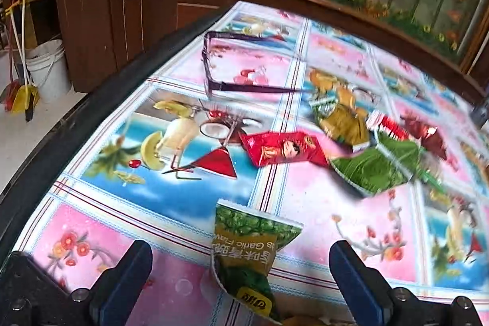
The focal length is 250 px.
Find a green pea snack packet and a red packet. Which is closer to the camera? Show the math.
Green pea snack packet: pixel (247, 236), depth ≈ 12.9 cm
Red packet: pixel (267, 148), depth ≈ 18.1 cm
Comparison: 12.9 < 18.1
Closer: green pea snack packet
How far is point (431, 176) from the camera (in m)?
0.195
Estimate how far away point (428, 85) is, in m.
0.413
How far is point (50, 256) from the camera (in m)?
0.117
